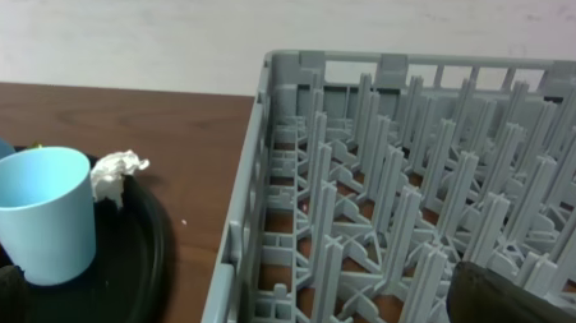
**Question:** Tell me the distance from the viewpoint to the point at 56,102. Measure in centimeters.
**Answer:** 57.2cm

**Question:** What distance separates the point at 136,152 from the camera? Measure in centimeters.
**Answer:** 46.9cm

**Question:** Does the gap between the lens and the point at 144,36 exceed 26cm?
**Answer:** yes

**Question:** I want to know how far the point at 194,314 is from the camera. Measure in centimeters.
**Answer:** 29.1cm

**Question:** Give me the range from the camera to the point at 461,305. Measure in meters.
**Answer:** 0.091m

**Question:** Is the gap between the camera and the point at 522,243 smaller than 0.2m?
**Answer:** no

